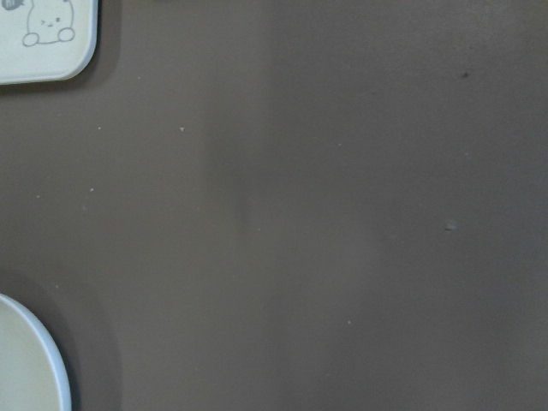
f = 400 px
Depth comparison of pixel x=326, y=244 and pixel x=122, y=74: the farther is pixel x=122, y=74.
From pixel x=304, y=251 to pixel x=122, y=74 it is 0.205m.
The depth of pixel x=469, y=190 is 0.242m.
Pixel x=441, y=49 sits 0.246m from the camera.
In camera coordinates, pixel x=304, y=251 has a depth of 0.276m.
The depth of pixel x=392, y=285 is 0.257m.
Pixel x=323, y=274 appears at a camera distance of 0.272m.
